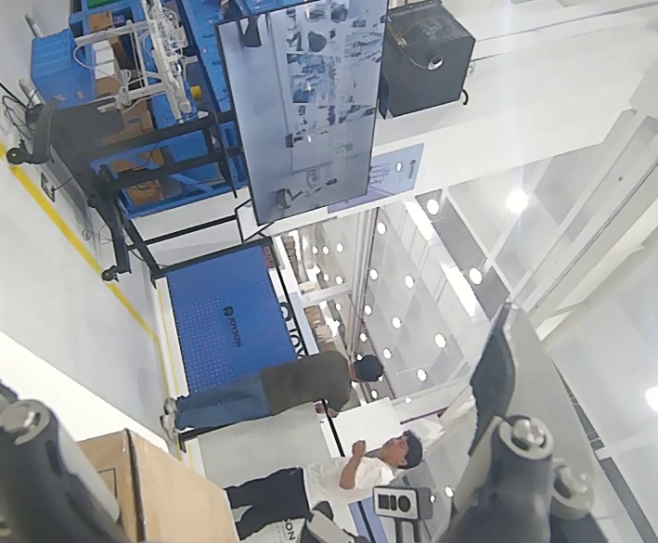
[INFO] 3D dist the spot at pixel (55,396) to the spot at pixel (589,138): 15.8 ft
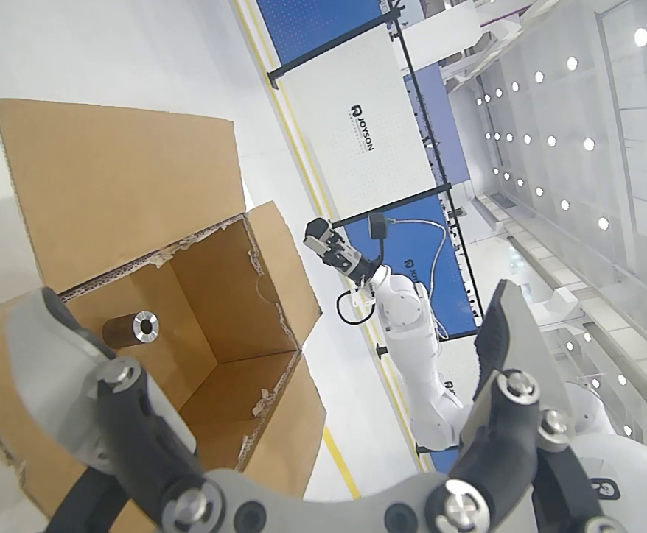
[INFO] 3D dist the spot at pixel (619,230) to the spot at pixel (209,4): 22.4 ft
